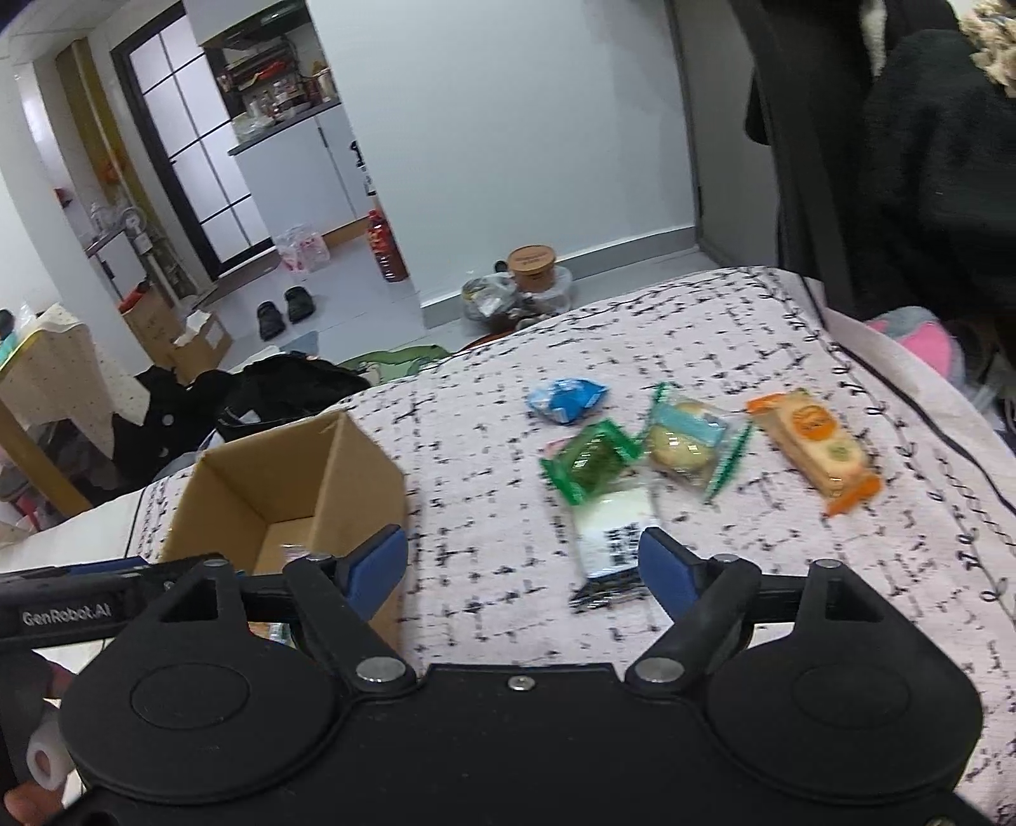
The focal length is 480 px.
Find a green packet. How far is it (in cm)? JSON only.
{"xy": [583, 469], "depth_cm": 28.5}
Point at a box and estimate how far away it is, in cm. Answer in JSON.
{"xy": [340, 503], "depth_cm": 26.2}
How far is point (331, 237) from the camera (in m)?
2.319
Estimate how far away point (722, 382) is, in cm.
35.8
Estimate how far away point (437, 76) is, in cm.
100.3
